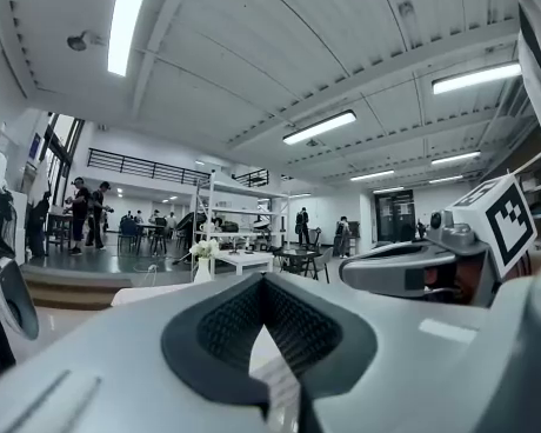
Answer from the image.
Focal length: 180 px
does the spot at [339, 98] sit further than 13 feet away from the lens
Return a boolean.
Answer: false
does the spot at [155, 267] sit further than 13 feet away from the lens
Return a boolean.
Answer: false
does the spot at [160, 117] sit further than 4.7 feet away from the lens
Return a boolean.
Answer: true
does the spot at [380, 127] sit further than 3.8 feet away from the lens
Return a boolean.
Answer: true
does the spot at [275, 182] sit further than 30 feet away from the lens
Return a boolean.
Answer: false
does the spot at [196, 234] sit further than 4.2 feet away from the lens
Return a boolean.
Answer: true
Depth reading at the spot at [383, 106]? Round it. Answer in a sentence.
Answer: Measured from the camera, the spot at [383, 106] is 7 feet away.
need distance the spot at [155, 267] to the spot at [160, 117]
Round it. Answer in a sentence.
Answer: Measured in 3D, the distance from the spot at [155, 267] to the spot at [160, 117] is 9 feet.
